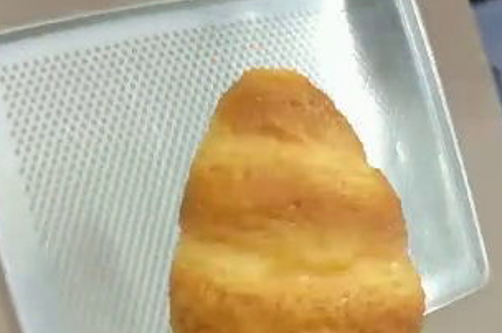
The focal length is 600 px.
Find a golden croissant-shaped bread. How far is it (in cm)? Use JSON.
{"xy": [298, 295], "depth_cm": 10.1}
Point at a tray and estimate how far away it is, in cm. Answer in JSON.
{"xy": [88, 109], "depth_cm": 43.0}
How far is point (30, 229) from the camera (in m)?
0.404
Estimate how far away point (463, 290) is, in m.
0.538
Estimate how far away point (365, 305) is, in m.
0.103
